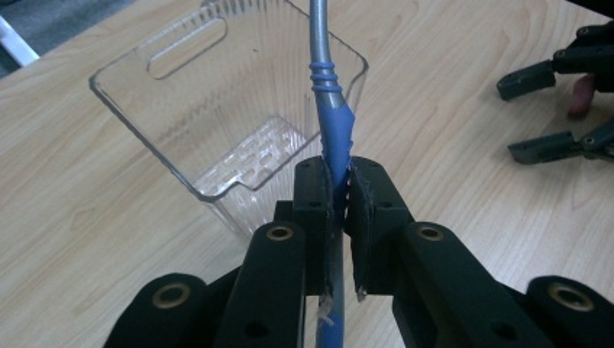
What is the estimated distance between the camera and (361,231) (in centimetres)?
8.3

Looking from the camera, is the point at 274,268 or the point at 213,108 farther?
the point at 213,108

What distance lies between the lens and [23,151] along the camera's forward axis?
0.27 m

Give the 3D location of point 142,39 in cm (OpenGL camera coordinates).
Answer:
(-17.4, 14.3, -33.1)

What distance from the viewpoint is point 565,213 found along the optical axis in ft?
0.77

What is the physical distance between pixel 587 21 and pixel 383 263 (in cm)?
42.0

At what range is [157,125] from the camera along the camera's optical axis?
192mm

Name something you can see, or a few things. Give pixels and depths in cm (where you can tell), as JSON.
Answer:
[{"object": "toothbrush handle", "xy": [335, 134], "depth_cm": 9.0}, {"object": "clear plastic bin", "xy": [217, 93]}]

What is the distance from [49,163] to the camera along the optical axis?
0.26 m

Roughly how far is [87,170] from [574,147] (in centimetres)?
37.4

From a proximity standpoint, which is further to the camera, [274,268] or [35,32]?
[35,32]

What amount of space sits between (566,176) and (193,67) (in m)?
0.29

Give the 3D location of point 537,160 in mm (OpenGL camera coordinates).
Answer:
(177, 11, -239)

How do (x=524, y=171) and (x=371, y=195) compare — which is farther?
(x=524, y=171)

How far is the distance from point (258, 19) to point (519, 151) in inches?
8.42

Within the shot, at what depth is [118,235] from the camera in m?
0.23

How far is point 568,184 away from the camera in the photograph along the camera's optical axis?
0.24 m

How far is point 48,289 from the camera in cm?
21.6
